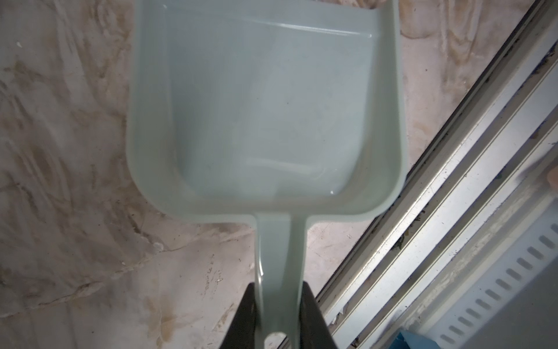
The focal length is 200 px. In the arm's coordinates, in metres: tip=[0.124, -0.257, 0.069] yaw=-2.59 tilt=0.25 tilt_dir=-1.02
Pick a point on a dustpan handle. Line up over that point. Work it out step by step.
Dustpan handle: at (280, 249)
Spot straight below the gripper: (273, 298)
Gap right in the image ≈ 0.003 m
Gap up in the image ≈ 0.028 m
Image right, in the arm's axes = (cos(yaw), sin(yaw)) = (cos(-2.59), sin(-2.59)) = (-0.852, -0.524)
Image up, in the arm's axes = (-sin(yaw), cos(yaw)) = (0.524, -0.852)
Move = gap right × image right + gap up × image up = 0.003 × (-0.852, -0.524) + 0.028 × (0.524, -0.852) = (0.012, -0.025) m
Goal = tip + move = (0.124, -0.257) + (0.012, -0.025) = (0.136, -0.282) m
Distance to move = √(0.012² + (-0.025)²) = 0.028 m
Lined up before moving (within 0.02 m)? 0.028 ≥ 0.02, so no
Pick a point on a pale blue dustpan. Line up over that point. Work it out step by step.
Pale blue dustpan: at (266, 135)
Spot straight below the gripper: (273, 298)
Gap right in the image ≈ -0.003 m
Gap up in the image ≈ 0.071 m
Image right, in the arm's axes = (cos(yaw), sin(yaw)) = (cos(-2.59), sin(-2.59)) = (-0.852, -0.524)
Image up, in the arm's axes = (-sin(yaw), cos(yaw)) = (0.524, -0.852)
Move = gap right × image right + gap up × image up = -0.003 × (-0.852, -0.524) + 0.071 × (0.524, -0.852) = (0.040, -0.059) m
Goal = tip + move = (0.124, -0.257) + (0.040, -0.059) = (0.164, -0.316) m
Distance to move = √(0.040² + (-0.059)²) = 0.071 m
Lined up before moving (within 0.02 m)? 0.071 ≥ 0.02, so no
